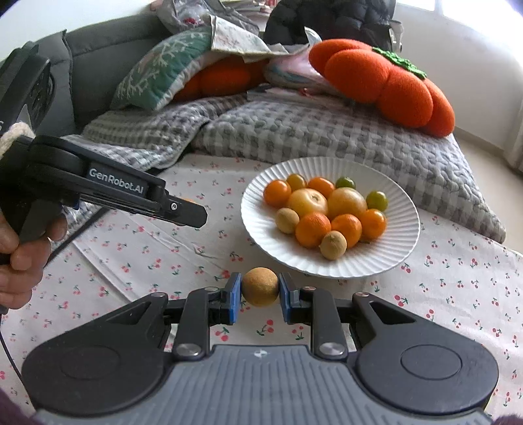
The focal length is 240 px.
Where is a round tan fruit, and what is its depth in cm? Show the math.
Location: (260, 287)
Opposite edges: (259, 267), (261, 306)
Span in the image = √((261 - 259)² + (306 - 267)²) = 39 px
True span ≈ 2.2 cm
Distance = focal length · true span / span in the image = 240 · 2.2 / 39 = 13.5 cm
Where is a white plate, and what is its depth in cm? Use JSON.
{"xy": [402, 209], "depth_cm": 26.1}
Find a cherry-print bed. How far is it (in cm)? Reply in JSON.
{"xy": [137, 248], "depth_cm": 28.8}
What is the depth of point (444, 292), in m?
0.214
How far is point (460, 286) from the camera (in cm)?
21.5
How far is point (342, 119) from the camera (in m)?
0.408
